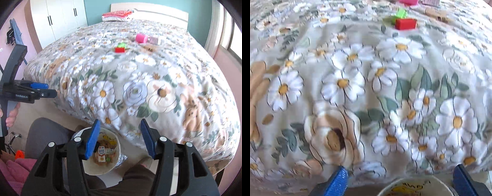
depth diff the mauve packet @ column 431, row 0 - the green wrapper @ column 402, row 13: 12.0 centimeters.
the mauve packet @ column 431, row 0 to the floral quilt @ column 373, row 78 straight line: 43.4 centimeters.
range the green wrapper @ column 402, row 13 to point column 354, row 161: 32.5 centimeters.
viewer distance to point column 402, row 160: 21.0 centimeters.
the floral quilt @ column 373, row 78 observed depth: 22.5 centimeters.
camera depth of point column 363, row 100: 21.3 centimeters.
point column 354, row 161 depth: 20.6 centimeters.
